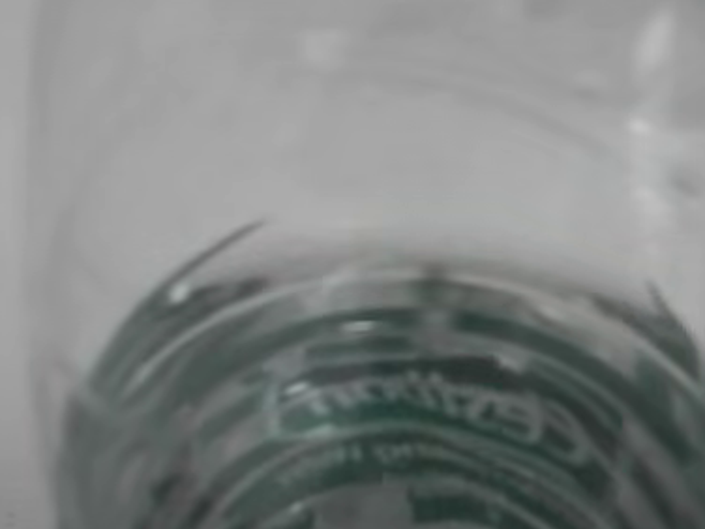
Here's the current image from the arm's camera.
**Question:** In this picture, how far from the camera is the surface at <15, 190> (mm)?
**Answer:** That's 314 millimeters.

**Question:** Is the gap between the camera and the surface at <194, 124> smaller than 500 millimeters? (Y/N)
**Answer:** Y

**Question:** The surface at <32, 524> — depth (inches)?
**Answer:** I'd estimate 7.4 inches.

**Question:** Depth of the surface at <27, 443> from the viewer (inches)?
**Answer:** The surface at <27, 443> sits about 8.2 inches away.

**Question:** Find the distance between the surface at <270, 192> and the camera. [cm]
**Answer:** About 32.4 centimeters from the camera.

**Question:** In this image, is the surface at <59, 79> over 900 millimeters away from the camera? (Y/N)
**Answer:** N

